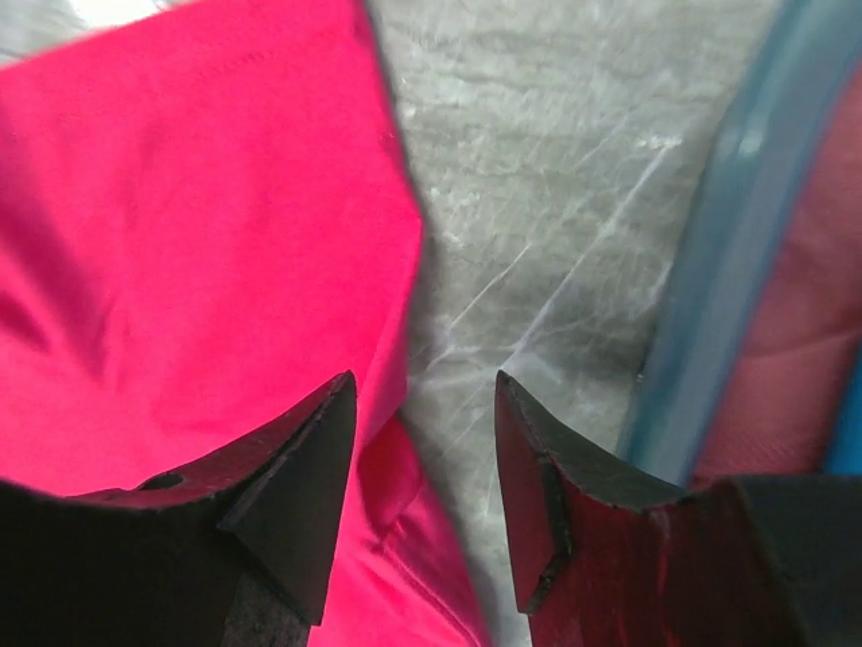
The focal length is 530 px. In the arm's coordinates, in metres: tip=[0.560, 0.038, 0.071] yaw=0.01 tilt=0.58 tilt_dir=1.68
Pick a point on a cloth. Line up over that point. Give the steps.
Cloth: pixel (210, 228)
Where the gripper would land: (437, 331)
Gap right in the picture ≈ -0.082 m
Gap up in the picture ≈ 0.038 m
Picture right, in the arm's axes = (cos(yaw), sin(yaw)) = (cos(0.01), sin(0.01)) = (1.000, 0.010)
Picture up, in the arm's axes = (-sin(yaw), cos(yaw)) = (-0.010, 1.000)
Move = gap right × picture right + gap up × picture up = -0.082 × (1.000, 0.010) + 0.038 × (-0.010, 1.000) = (-0.082, 0.037) m
Target = tip + move = (0.560, 0.038) + (-0.082, 0.037) = (0.478, 0.075) m
Length of the move = √((-0.082)² + 0.037²) = 0.090 m
Already lined up (within 0.02 m)? 0.090 ≥ 0.02, so no
